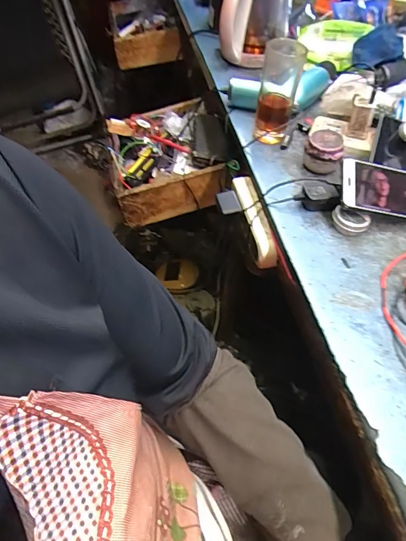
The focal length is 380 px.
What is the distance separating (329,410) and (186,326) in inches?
34.41

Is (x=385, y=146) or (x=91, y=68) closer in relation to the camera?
(x=385, y=146)

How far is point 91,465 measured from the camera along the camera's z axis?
0.249 meters

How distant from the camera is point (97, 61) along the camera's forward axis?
70.78 inches

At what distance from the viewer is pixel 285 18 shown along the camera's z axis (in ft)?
2.842

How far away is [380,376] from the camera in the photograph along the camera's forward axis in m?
0.417

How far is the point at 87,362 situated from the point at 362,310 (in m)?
0.356

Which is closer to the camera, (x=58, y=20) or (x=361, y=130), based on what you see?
(x=361, y=130)

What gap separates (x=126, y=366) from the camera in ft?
0.985

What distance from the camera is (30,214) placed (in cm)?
23.0

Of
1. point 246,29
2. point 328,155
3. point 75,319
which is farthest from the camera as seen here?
point 246,29

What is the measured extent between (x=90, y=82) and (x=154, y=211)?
1131 millimetres

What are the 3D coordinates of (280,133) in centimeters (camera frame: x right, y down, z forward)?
(14.6, -25.7, 71.0)

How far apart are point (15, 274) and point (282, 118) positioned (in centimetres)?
59.6

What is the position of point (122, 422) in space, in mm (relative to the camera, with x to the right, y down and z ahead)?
(-60, 114, 283)

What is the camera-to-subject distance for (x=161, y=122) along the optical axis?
3.084 feet

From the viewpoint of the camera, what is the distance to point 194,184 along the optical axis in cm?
81.6

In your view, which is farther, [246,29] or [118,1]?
[118,1]

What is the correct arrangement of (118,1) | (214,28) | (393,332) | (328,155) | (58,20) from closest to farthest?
(393,332) → (328,155) → (214,28) → (118,1) → (58,20)

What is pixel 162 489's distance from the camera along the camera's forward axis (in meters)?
0.359

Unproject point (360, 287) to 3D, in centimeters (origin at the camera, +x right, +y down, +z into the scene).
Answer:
(20.6, 2.3, 49.6)

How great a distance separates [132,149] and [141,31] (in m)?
0.572

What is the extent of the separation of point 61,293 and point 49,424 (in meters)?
0.079
